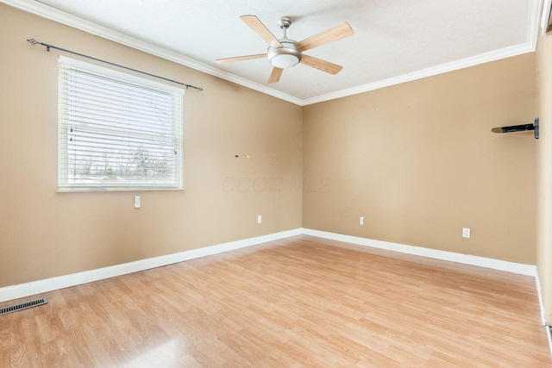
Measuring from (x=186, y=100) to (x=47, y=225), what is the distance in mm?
2063

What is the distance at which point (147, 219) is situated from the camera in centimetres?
314

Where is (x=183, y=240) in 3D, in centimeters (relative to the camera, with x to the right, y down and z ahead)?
(-123, 76, 349)

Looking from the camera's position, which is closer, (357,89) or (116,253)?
(116,253)

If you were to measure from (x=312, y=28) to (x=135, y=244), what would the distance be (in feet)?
10.1

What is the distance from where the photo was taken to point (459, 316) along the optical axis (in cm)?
208

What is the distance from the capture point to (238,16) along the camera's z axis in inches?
101

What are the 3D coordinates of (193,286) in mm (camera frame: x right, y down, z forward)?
(-836, 1041, 2662)

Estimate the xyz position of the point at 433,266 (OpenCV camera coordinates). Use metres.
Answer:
(1.99, 1.05, 3.31)

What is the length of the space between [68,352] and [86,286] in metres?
1.16

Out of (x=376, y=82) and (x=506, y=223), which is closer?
(x=506, y=223)

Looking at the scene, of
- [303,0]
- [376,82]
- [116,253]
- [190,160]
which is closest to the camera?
[303,0]

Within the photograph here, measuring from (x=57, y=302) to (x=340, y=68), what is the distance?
345 cm

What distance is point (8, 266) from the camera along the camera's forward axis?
2.29 metres

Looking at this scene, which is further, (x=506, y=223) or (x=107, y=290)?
(x=506, y=223)

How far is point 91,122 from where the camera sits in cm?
275

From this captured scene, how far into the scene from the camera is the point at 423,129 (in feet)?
12.4

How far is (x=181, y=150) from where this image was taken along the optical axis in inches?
136

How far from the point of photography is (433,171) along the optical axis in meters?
3.70

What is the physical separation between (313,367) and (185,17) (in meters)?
3.10

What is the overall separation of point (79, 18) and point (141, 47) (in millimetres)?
597

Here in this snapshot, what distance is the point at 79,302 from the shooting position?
2277 millimetres

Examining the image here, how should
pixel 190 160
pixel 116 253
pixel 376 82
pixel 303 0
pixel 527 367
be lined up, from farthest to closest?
pixel 376 82, pixel 190 160, pixel 116 253, pixel 303 0, pixel 527 367
